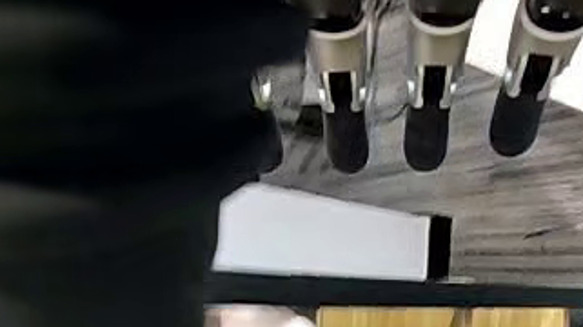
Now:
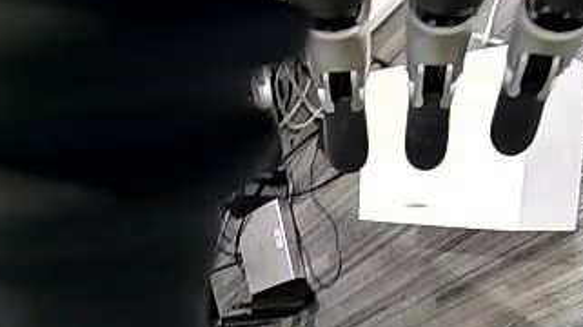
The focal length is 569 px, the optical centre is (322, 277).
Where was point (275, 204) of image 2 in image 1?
hidden
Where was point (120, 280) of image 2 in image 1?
on the gripper
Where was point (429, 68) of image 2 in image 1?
on the gripper
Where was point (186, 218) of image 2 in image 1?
on the gripper
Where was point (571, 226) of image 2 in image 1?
out of view
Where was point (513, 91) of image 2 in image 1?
on the gripper
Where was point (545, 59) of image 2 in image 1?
on the gripper
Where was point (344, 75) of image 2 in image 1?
on the gripper
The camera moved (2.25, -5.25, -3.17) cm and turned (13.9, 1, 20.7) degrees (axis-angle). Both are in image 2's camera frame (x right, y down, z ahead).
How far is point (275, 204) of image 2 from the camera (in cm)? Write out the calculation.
In image 1: hidden, so can't triangulate
Depth ≈ 117.0 cm
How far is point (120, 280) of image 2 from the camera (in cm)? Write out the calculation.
In image 1: it moves with the camera, so can't triangulate
Depth ≈ 5.4 cm
